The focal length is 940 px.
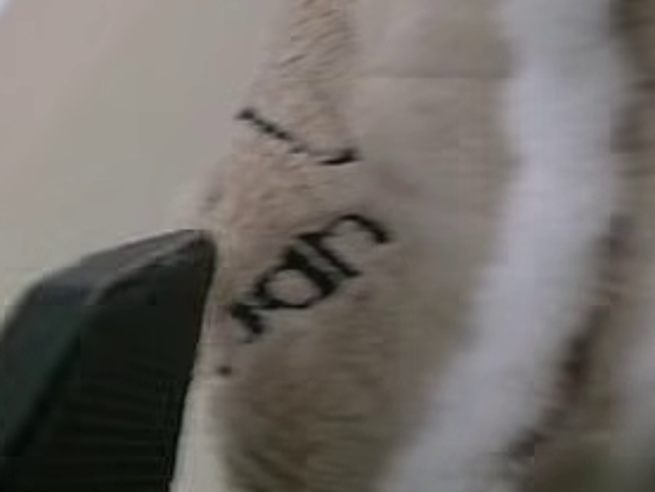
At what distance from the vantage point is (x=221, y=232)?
0.110 metres

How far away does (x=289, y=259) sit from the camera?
0.339 ft

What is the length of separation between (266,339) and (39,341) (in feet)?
0.106

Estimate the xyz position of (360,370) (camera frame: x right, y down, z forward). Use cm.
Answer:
(0.4, 1.2, 9.5)

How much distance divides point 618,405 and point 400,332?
0.94 inches

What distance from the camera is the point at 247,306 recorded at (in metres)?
0.104

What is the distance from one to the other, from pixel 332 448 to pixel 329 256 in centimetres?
2.0

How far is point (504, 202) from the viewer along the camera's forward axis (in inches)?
3.38

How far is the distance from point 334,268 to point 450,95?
22 millimetres

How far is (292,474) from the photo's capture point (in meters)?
0.095

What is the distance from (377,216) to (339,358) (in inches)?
0.59

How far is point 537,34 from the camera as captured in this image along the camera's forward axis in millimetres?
86

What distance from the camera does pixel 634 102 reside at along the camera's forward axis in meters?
0.081

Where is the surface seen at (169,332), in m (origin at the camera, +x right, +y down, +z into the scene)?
(-0.014, 0.008, 0.088)

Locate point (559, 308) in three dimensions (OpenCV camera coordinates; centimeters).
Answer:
(2.0, 0.5, 8.0)

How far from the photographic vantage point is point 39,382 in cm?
6.9

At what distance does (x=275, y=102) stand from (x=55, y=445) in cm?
5.2

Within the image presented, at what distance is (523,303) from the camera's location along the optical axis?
8.2 cm
